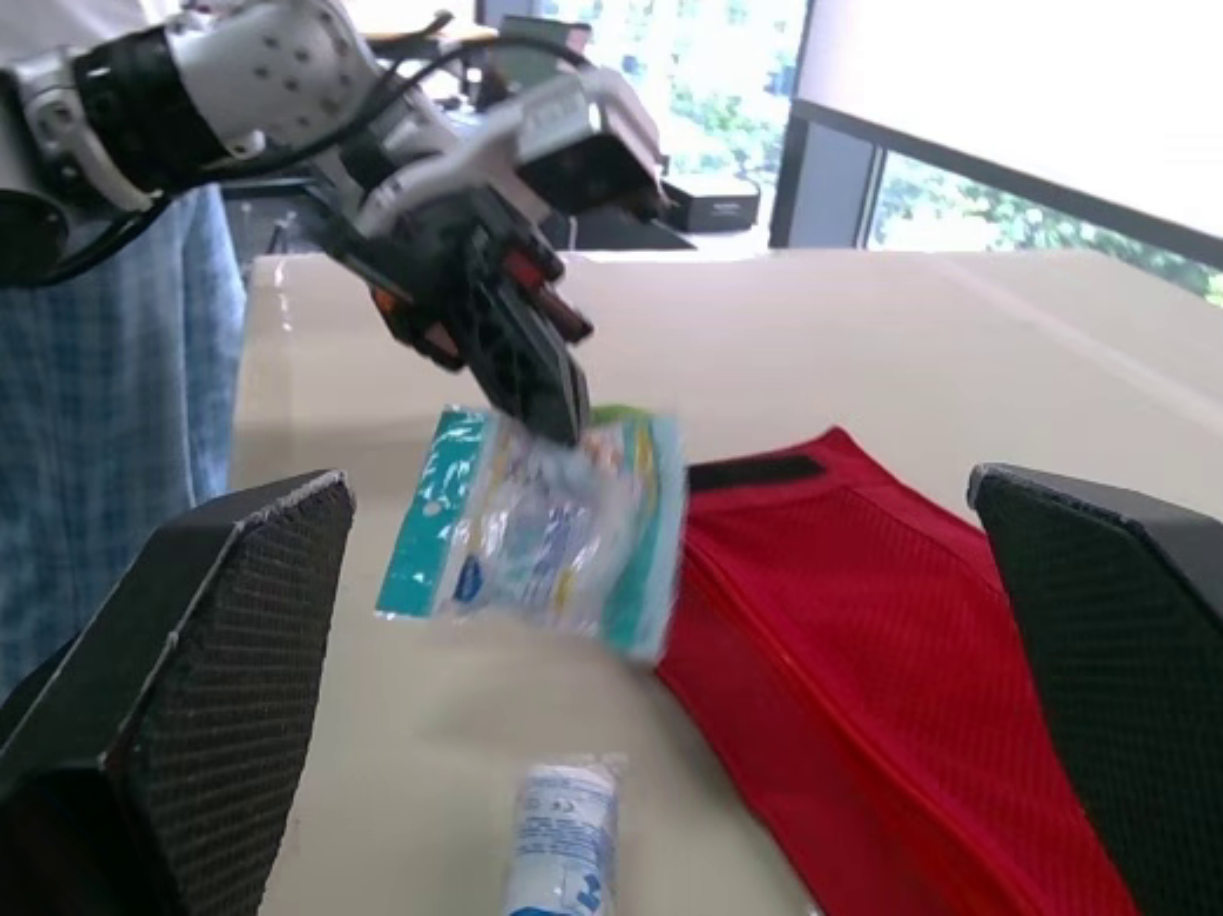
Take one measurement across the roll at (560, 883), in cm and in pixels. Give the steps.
Physical span ≈ 2.7 cm
Opposite edges: (509, 883), (614, 885)
Span in the image = √((614 - 509)² + (885 - 883)²) = 105 px
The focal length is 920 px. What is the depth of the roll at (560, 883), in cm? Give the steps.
Distance = focal length × physical span / span in the image = 920 × 2.7 / 105 = 23.7 cm
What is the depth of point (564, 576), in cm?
30.9
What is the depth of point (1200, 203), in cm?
91.0
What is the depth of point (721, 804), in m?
0.288
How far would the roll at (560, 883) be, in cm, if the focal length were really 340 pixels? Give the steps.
Distance = focal length × physical span / span in the image = 340 × 2.7 / 105 = 8.7 cm
